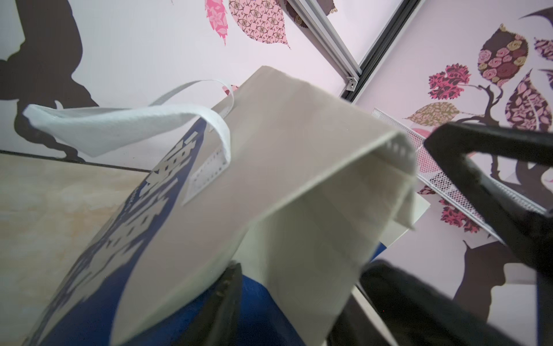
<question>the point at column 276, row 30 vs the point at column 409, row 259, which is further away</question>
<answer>The point at column 409, row 259.</answer>
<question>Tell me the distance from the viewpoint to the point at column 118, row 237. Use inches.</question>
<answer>Approx. 4.8 inches.</answer>
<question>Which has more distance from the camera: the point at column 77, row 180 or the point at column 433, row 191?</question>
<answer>The point at column 433, row 191.</answer>
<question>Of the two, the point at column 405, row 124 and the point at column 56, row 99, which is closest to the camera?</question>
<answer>The point at column 56, row 99.</answer>
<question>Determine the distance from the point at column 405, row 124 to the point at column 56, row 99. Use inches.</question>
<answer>Approx. 28.3 inches.</answer>
